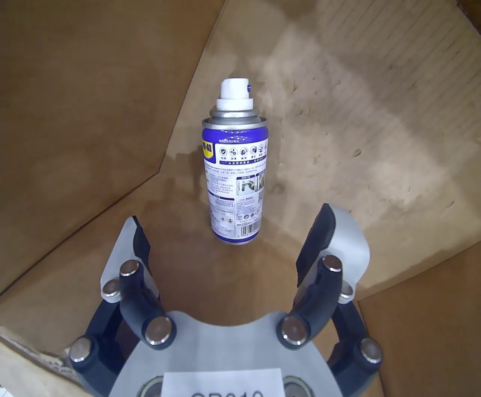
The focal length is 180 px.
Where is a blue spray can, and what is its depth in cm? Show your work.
Location: (235, 165)
Endpoints: (235, 77), (235, 244)
Size in the image = 244 - 77 = 167 px
Actual size ≈ 11.5 cm
Depth = focal length · actual size / size in the image = 180 · 11.5 / 167 = 12.4 cm
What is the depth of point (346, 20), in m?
0.098
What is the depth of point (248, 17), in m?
0.109
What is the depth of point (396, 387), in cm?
13.6
